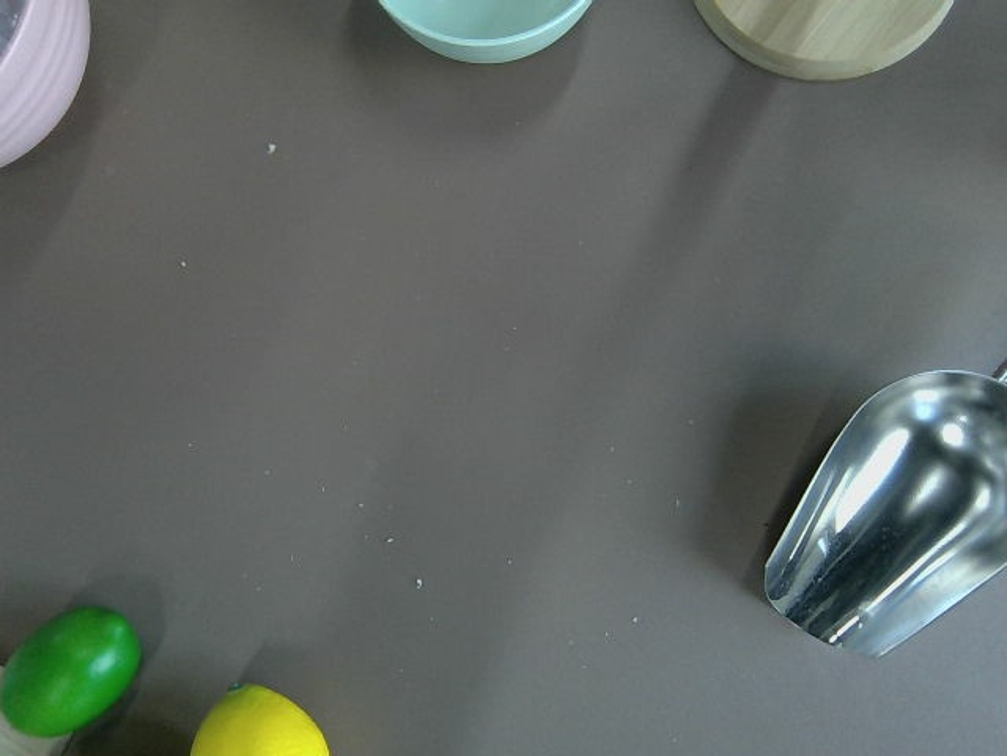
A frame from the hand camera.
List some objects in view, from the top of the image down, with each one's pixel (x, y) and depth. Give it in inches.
- pink bowl: [44, 59], 13.9 in
- metal scoop: [903, 517], 14.0 in
- green lime: [76, 665], 13.9 in

